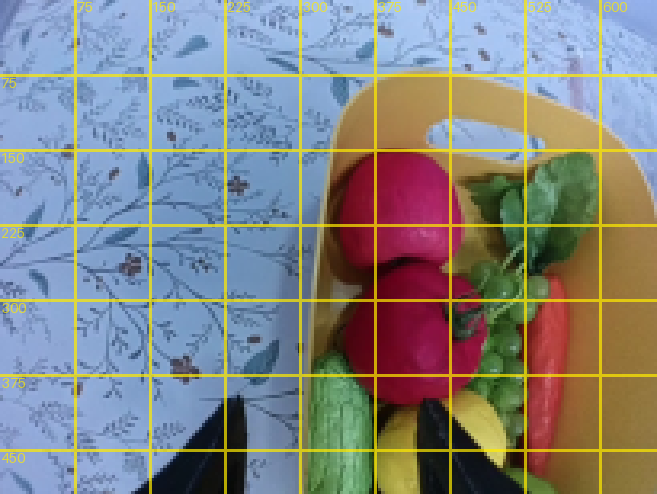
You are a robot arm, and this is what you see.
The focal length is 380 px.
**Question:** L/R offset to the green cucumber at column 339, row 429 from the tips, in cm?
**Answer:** 0.5 centimetres to the right

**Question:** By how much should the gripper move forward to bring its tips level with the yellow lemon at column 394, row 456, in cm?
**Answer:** 3.9 centimetres

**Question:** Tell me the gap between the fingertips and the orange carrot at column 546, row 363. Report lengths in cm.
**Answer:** 19.5 centimetres

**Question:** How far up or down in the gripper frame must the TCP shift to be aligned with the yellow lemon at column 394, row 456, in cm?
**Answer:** 9.5 centimetres down

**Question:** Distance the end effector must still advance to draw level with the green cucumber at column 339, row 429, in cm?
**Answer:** 5.4 centimetres

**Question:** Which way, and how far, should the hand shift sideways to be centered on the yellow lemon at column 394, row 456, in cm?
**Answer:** 3.3 centimetres to the right

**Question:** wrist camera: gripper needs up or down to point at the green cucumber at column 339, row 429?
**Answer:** Down

